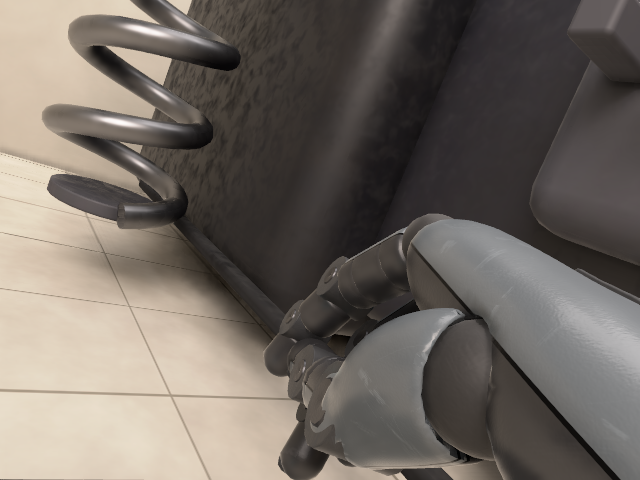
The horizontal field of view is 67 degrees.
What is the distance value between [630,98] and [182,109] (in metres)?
0.908

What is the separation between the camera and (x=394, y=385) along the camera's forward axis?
8.9cm

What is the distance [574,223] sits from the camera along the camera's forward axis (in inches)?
23.05

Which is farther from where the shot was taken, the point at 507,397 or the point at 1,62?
the point at 1,62

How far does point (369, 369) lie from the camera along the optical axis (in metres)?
0.096

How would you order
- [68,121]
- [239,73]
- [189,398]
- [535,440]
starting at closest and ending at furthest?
1. [535,440]
2. [189,398]
3. [68,121]
4. [239,73]

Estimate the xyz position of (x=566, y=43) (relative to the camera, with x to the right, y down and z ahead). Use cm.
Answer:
(37.2, -29.7, 72.7)

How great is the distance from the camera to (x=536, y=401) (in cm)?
6.6

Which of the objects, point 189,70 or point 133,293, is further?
point 189,70

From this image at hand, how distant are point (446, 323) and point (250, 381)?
0.862 metres

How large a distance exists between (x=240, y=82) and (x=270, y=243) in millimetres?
494

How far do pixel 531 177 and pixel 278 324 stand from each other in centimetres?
44.9

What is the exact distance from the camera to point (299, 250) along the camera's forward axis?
0.900 metres

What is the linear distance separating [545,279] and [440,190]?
79.5cm

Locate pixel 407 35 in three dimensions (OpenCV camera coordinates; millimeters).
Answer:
(154, -359, 845)

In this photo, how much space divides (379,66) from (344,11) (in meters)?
0.141

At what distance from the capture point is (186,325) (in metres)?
1.028

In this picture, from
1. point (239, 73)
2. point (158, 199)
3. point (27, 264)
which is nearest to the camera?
point (27, 264)

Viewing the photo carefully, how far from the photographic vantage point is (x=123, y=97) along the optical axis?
6.802ft

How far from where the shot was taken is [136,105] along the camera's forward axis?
211.1cm

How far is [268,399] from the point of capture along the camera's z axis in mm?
862

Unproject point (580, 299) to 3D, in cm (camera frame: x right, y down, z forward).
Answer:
(4.1, 0.9, 7.6)

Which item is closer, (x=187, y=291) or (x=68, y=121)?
(x=68, y=121)
